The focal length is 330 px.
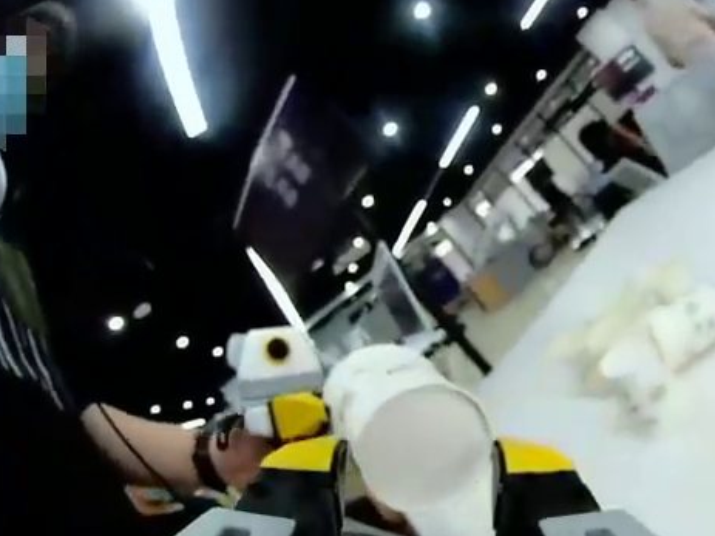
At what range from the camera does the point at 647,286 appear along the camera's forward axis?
25.2 cm

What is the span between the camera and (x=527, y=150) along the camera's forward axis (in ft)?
16.667

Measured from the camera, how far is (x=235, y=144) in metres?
2.796

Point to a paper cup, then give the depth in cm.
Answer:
[408, 439], 11.0 cm

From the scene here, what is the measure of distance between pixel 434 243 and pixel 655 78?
16.080 feet

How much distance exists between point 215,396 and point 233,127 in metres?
5.258

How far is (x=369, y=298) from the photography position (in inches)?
259.80

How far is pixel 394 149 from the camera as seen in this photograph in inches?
171.61

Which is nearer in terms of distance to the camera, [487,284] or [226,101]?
[226,101]

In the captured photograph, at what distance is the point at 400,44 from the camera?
2.830m

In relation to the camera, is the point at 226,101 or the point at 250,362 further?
the point at 226,101

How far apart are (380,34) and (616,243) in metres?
2.980

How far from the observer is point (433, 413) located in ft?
0.361

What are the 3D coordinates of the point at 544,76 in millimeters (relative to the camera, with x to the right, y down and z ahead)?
(2886, -3306, 4119)

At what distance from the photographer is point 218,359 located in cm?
550.6

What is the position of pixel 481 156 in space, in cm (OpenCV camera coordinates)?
(225.7, -216.3, 566.6)

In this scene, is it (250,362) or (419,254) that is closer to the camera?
(250,362)

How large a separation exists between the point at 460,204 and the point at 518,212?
1.101 m
